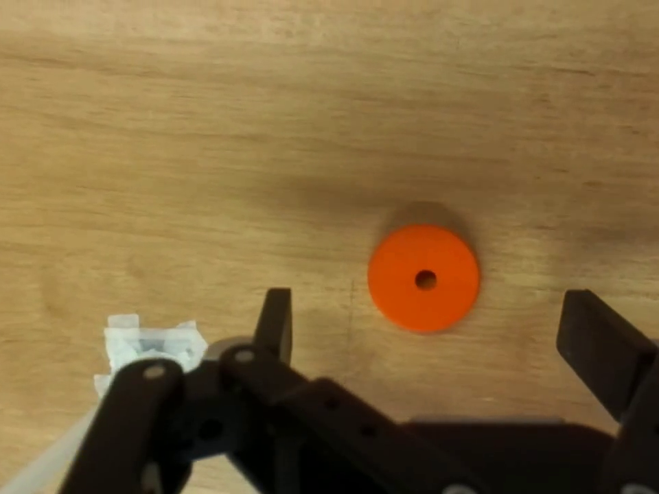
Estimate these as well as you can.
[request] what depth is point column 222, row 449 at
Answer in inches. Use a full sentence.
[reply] Along the camera's viewing axis, point column 222, row 449 is 4.5 inches out.
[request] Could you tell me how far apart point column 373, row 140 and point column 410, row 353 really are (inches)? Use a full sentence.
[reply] From point column 373, row 140 to point column 410, row 353 it is 3.0 inches.
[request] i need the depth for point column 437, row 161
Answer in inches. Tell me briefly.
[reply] The depth at point column 437, row 161 is 6.7 inches.
